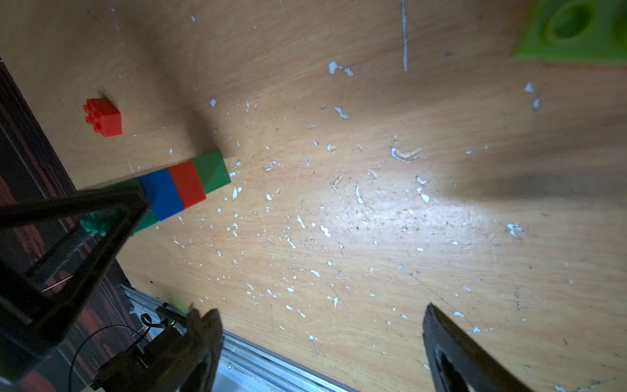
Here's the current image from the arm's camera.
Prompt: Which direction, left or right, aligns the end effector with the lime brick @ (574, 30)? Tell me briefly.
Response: Hmm, right.

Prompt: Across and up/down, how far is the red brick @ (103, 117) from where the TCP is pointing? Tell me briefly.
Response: 26.3 centimetres left and 4.7 centimetres up to line up with the red brick @ (103, 117).

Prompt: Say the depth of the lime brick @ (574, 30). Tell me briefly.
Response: About 6.0 centimetres.

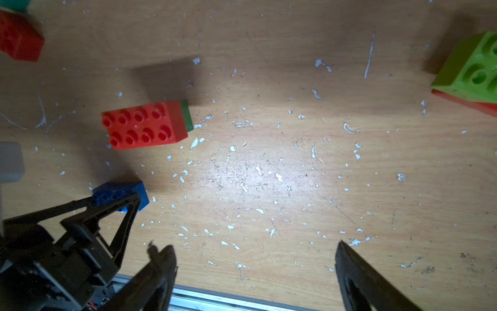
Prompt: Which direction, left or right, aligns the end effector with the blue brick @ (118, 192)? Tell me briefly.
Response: Hmm, left.

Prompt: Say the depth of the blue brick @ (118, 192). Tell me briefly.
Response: About 22.0 centimetres.

